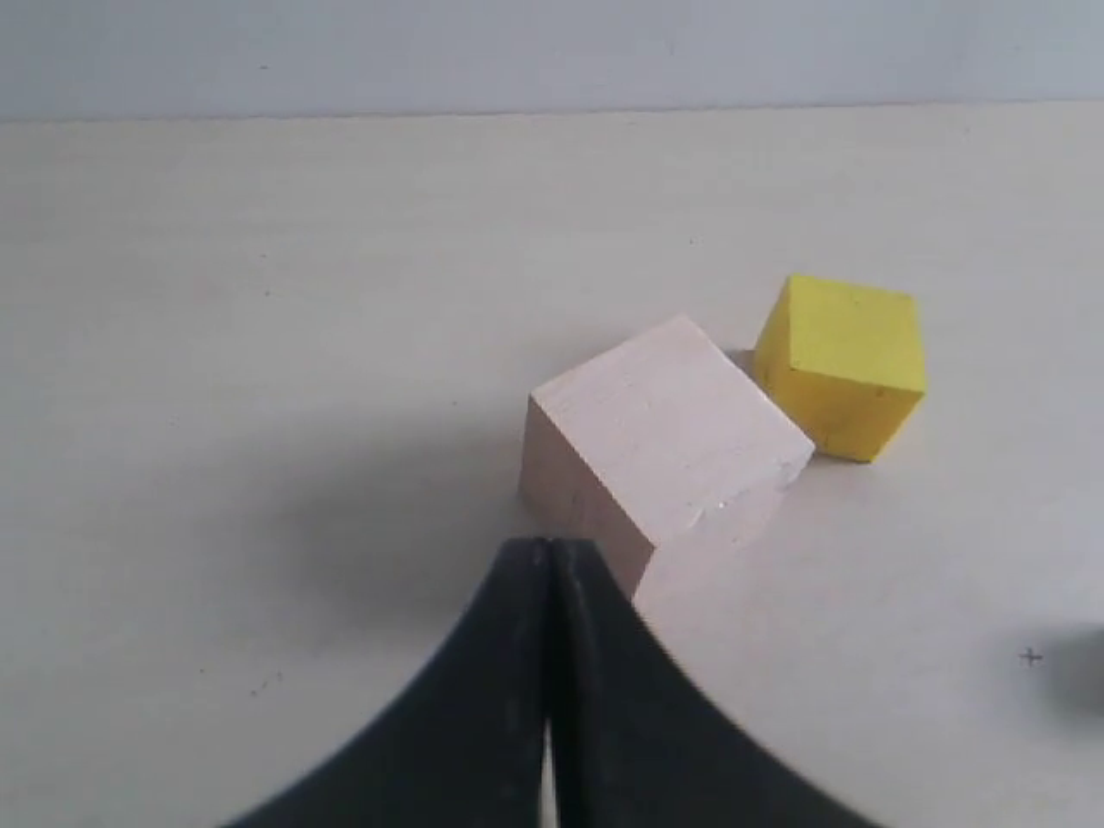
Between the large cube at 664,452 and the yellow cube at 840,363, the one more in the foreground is the large cube.
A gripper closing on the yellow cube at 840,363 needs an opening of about 8.6 cm.
